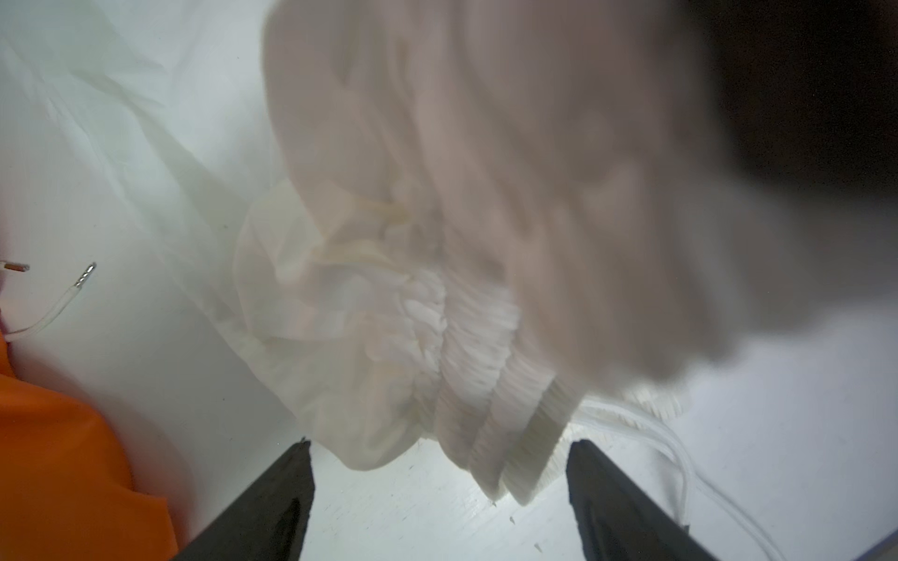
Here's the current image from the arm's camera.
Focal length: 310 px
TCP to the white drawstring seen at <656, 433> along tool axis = 5.0 cm
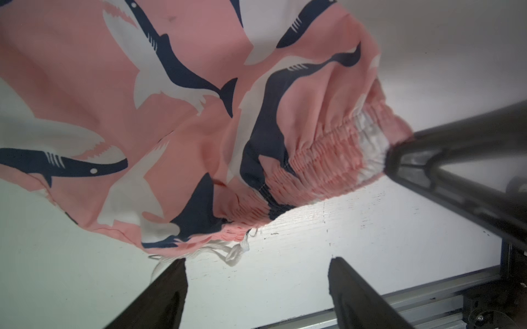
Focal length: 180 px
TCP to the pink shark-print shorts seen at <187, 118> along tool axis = 13.0 cm
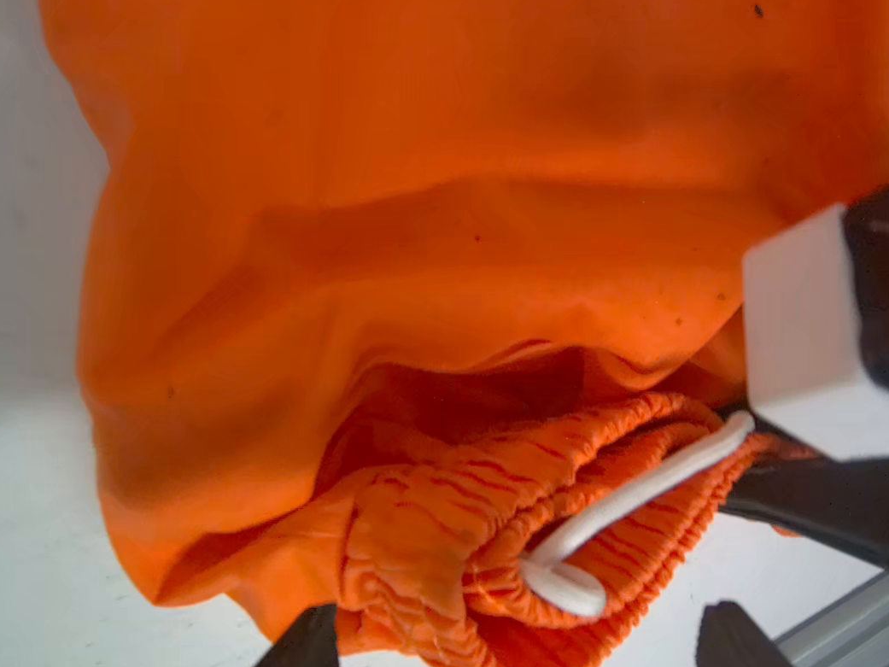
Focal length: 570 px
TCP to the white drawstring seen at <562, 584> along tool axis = 3.4 cm
